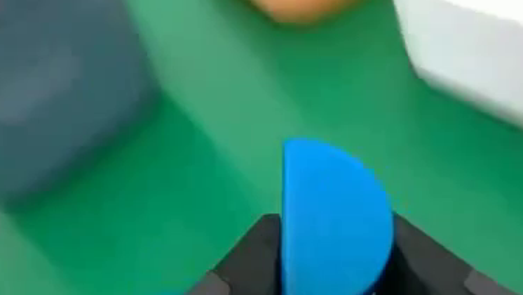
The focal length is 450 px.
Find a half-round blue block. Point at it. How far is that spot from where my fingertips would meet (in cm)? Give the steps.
Where the fingertips would meet: pixel (318, 230), depth ~ 10.9 cm
Half-round blue block: pixel (333, 233), depth ~ 8.1 cm
Ahead = object depth - fingertip depth = 8.1 - 10.9 = -2.8 cm
Right of the fingertips ~ 0.0 cm
Down from the fingertips ~ -0.4 cm
Straight-line distance = sqrt(ahead**2 + right**2 + down**2) = sqrt((-2.8)**2 + 0.0**2 + (-0.4)**2) = 2.8 cm
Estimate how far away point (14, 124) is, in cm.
21.3
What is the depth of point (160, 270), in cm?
19.8
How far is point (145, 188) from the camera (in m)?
0.236
